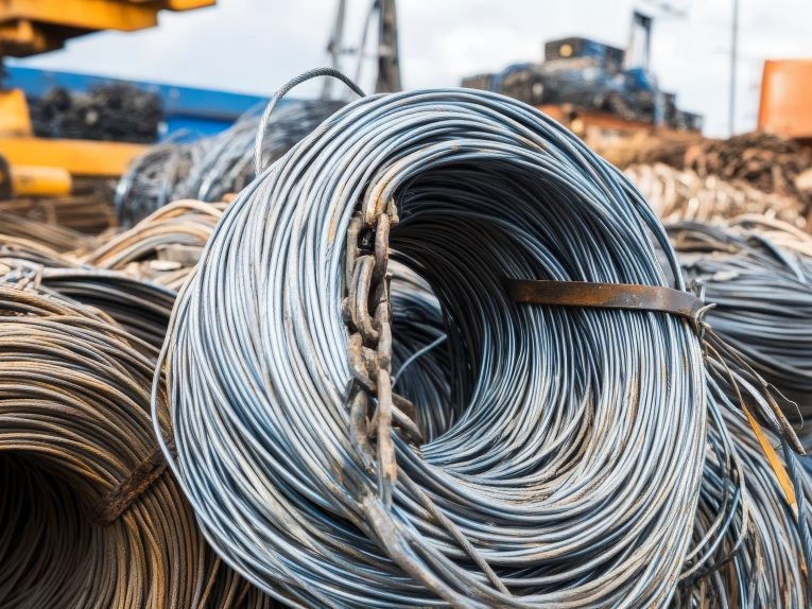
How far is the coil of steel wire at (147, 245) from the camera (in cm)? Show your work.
Edges: (112, 270), (225, 203)
Actual size ≈ 35.7 cm
Apparent size = sqrt((225 - 112)^2 + (270 - 203)^2) = 131 px
Focal length ≈ 820 px
Distance = focal length * actual size / apparent size = 820 * 35.7 / 131 = 223.5 cm
